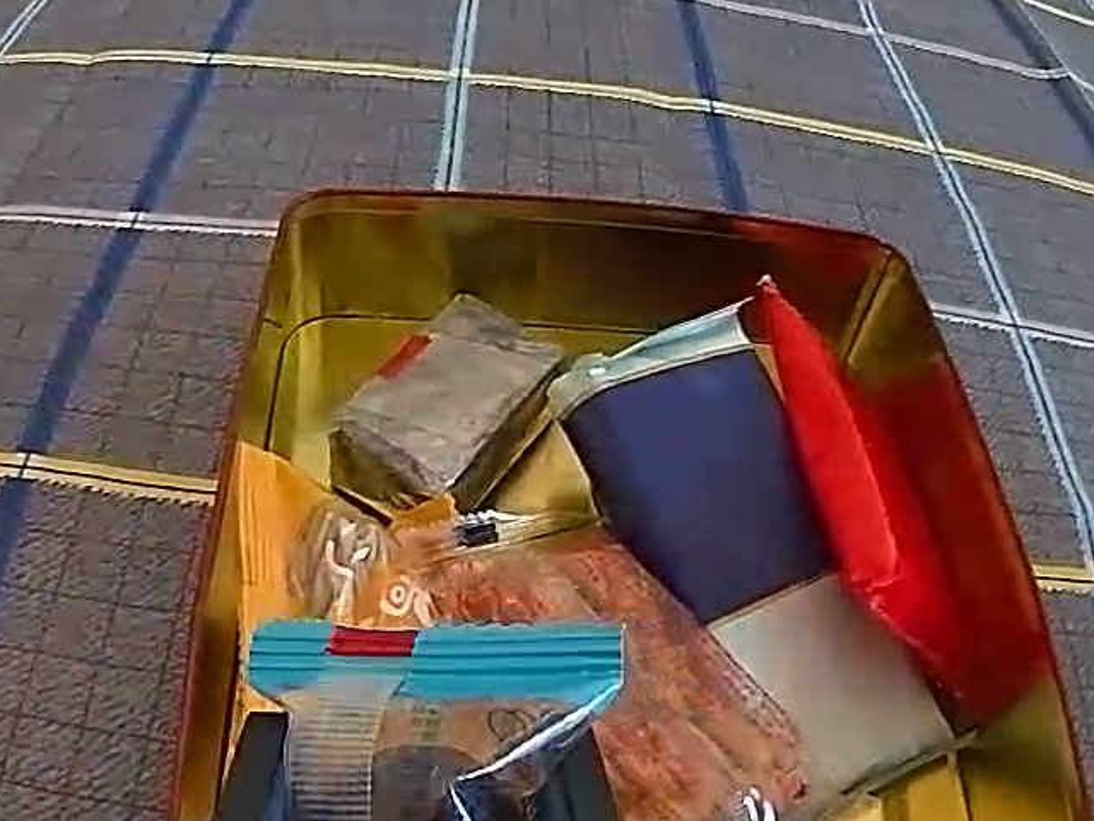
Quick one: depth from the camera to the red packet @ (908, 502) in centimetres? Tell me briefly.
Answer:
Roughly 24.4 cm from the viewpoint.
